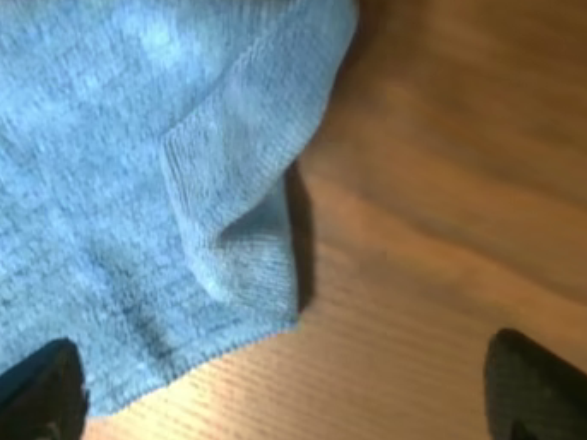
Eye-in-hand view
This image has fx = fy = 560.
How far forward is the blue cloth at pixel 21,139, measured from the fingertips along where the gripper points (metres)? Approximately 0.118 meters.
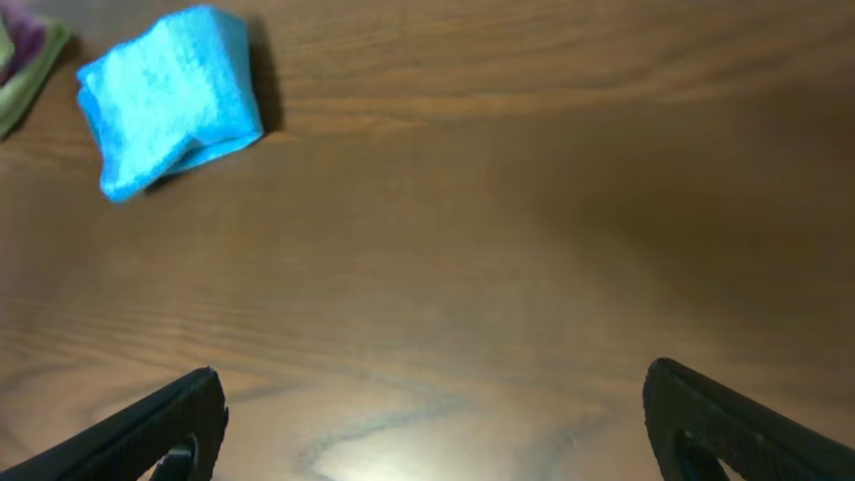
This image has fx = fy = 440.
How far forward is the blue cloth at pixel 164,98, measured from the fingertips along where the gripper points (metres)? Approximately 0.275 meters.
